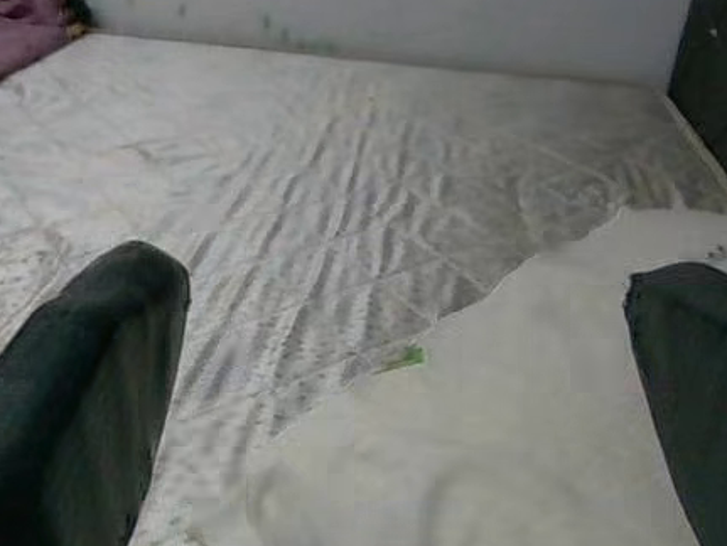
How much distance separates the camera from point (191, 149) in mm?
1055

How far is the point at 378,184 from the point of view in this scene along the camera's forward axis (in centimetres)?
99.9

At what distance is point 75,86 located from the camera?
4.117 ft

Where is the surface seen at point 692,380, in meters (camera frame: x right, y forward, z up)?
(0.042, 0.087, -0.013)

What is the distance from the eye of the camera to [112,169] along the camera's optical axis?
98.7cm

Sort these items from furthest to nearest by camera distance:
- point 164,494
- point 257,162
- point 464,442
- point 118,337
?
point 257,162
point 164,494
point 464,442
point 118,337

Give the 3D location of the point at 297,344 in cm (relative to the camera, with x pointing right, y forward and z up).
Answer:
(-6.6, 69.7, -7.2)

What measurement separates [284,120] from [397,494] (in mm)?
878

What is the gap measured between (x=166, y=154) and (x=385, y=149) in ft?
1.127

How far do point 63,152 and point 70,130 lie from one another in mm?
82

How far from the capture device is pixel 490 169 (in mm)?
1066

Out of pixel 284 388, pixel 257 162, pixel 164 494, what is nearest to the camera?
pixel 164 494

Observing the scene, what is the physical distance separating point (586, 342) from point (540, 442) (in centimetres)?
9.6

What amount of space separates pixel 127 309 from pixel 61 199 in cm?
91.5

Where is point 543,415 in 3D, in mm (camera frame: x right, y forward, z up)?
(110, 421, -86)

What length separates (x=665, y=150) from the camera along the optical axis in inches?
45.34

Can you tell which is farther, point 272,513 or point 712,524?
point 272,513

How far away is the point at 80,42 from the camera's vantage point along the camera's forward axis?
1469 mm

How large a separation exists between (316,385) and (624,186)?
63.7 centimetres

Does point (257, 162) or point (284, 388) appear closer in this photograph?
point (284, 388)

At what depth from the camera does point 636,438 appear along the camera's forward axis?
0.402m

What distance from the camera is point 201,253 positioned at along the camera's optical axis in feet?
2.687

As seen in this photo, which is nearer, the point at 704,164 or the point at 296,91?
the point at 704,164
